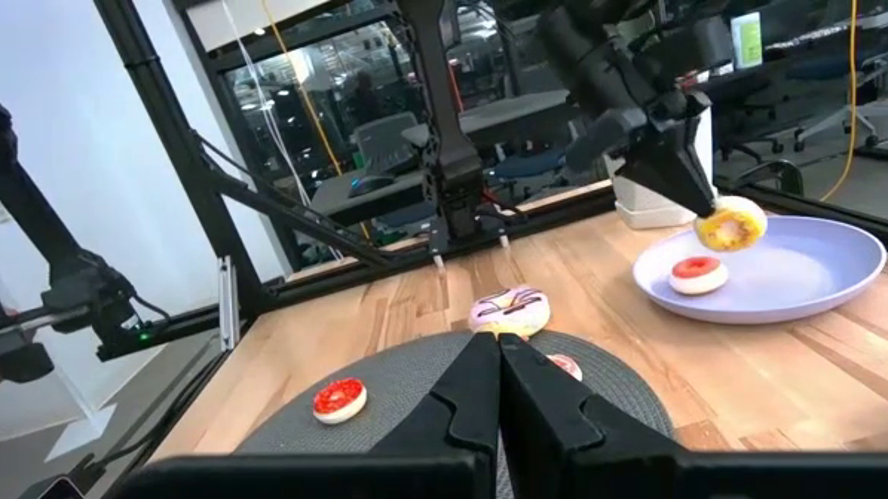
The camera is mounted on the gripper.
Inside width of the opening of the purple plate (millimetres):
176
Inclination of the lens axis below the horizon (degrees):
18
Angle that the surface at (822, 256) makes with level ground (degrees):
25
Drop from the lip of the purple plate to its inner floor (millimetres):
22
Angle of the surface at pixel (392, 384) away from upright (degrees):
89
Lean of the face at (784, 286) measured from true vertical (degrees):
88
